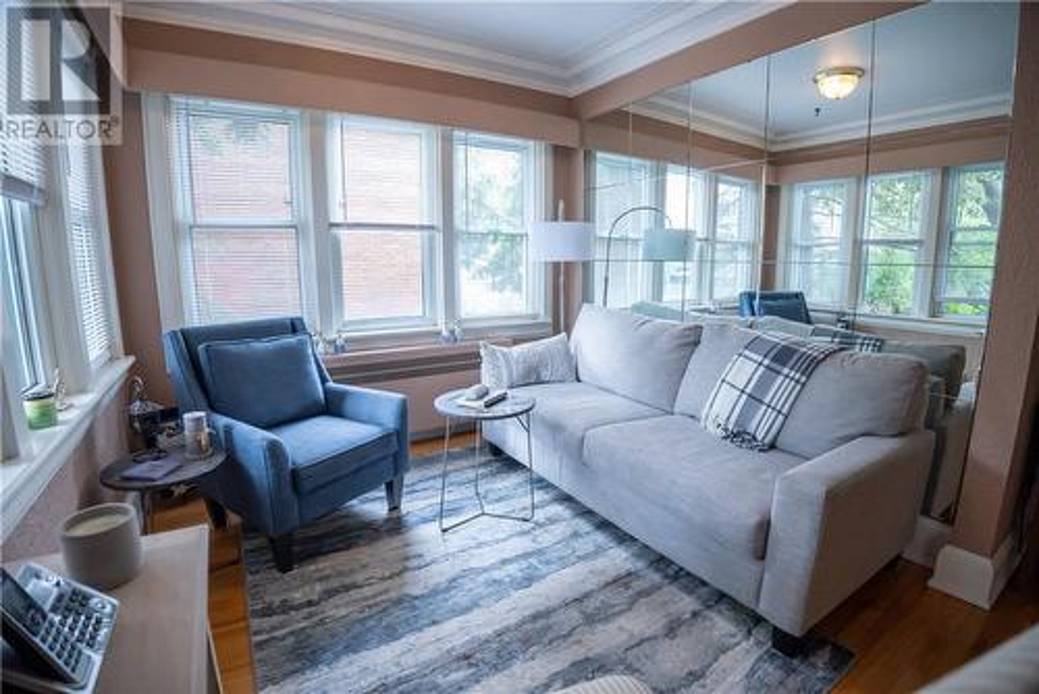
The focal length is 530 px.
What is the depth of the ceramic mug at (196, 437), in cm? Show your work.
Edge pixels: (196, 410), (198, 457)
True size ≈ 18.9 cm
Apparent size = √((198 − 196)² + (457 − 410)²) = 47 px
Depth = focal length × true size ÷ apparent size = 530 × 18.9 ÷ 47 = 213.1 cm
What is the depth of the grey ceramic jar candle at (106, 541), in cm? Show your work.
Edge pixels: (104, 503), (104, 591)
True size ≈ 17.6 cm
Apparent size = 591 − 503 = 88 px
Depth = focal length × true size ÷ apparent size = 530 × 17.6 ÷ 88 = 106.0 cm
